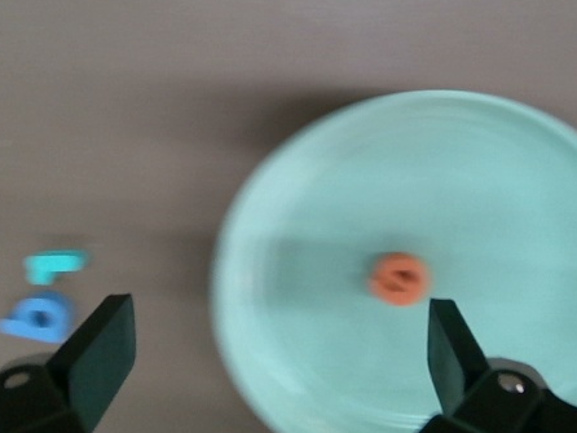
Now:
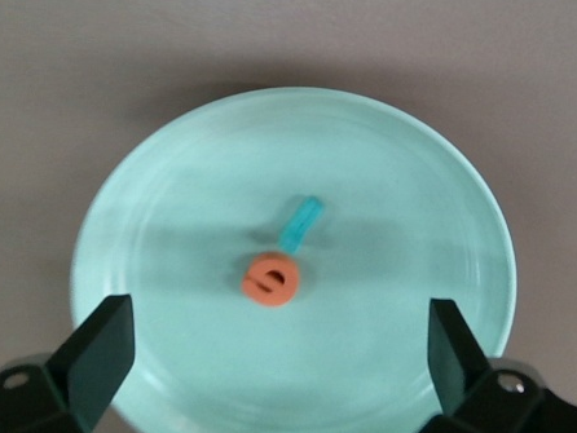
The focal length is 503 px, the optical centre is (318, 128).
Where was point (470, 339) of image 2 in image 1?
on the gripper
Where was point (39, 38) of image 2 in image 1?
[189, 48]
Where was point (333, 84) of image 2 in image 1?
[465, 90]
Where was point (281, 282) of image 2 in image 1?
[408, 282]
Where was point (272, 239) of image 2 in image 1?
[401, 240]
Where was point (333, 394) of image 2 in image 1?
hidden
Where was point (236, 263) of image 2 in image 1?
[366, 264]
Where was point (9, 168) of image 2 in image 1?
[156, 170]
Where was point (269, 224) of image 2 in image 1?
[400, 226]
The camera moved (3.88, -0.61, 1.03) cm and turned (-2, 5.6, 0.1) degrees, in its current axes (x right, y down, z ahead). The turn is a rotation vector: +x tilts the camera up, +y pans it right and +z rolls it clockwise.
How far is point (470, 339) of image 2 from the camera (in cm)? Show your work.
Same point in image 1: it moves with the camera, so can't triangulate
Depth by eye ≈ 12.2 cm
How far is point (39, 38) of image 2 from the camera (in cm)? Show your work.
Same point in image 1: (189, 48)
Lens distortion: small
Without the rotation = (189, 48) rotated by (2, -5.6, -0.1) degrees = (134, 27)
Disparity in x = 134 - 39 = 95 px
Pixels from centre = 134 - 318 = -184 px
Depth = (focal length * move right - pixels from centre * move ahead) / disparity = (503 * 3.88 - (-184) * 1.03) / 95 = (1951.64 - (-189.52)) / 95 = 2141.16 / 95 = 22.5 cm
